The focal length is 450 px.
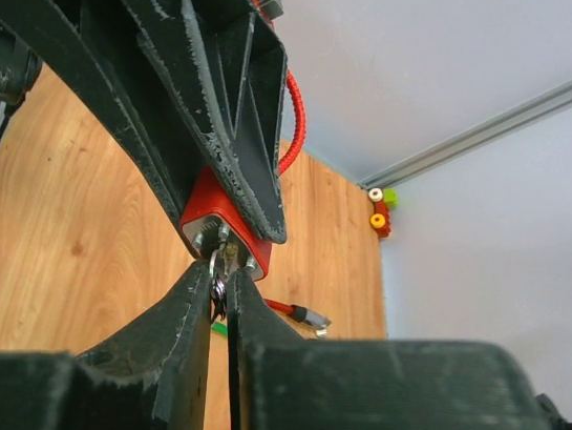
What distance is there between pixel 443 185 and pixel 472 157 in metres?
0.074

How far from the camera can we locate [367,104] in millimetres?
850

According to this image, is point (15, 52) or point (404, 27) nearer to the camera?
point (15, 52)

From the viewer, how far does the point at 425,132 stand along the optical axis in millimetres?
913

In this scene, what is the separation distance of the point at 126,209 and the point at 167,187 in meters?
0.439

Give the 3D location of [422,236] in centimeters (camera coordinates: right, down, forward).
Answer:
(26.5, 4.1, 91.5)

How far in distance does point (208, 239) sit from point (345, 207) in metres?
0.785

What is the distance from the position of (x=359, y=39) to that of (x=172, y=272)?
1.541ft

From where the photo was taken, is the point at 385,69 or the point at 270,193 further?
the point at 385,69

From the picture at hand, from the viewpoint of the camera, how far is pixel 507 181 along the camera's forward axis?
0.838 meters

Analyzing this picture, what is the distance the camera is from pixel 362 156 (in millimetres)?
973

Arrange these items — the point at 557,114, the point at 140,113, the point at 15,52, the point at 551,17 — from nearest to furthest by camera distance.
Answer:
the point at 140,113
the point at 15,52
the point at 551,17
the point at 557,114

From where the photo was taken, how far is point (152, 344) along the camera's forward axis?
0.261ft

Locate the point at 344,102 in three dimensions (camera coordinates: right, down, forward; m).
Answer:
(0.106, -0.207, 0.846)

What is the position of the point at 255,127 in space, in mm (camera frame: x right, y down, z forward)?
(-11, -31, 160)

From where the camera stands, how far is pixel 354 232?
902mm

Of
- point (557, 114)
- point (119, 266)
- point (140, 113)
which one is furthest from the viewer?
point (557, 114)

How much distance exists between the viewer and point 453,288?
2.709ft

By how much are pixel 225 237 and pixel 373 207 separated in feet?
2.868

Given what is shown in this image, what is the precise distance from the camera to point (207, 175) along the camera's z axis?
15.1cm

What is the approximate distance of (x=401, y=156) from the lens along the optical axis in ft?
3.186

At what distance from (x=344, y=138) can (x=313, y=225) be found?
8.53 inches

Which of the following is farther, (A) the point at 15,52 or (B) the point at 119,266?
(B) the point at 119,266
